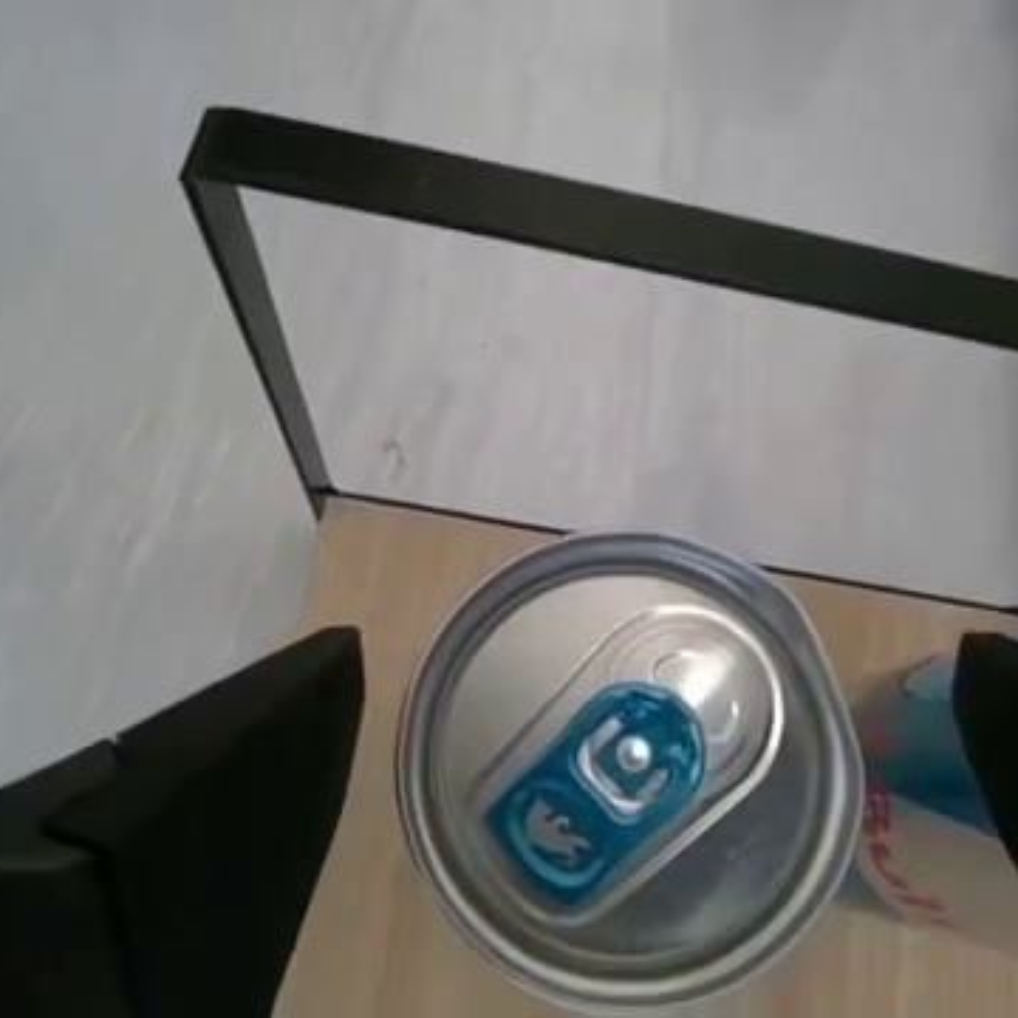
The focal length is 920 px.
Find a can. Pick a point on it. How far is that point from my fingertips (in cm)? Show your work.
Where the fingertips would meet: pixel (667, 666), depth ≈ 10.9 cm
Can: pixel (634, 779), depth ≈ 12.6 cm
Forward = object depth − fingertip depth = 12.6 − 10.9 = 1.7 cm
Right of the fingertips ≈ -0.3 cm
Down from the fingertips ≈ 1.8 cm
Total distance = √(forward² + right² + down²) = √(1.7² + (-0.3)² + 1.8²) = 2.5 cm
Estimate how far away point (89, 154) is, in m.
0.318
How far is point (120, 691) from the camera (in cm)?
26.2
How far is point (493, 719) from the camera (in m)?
0.130
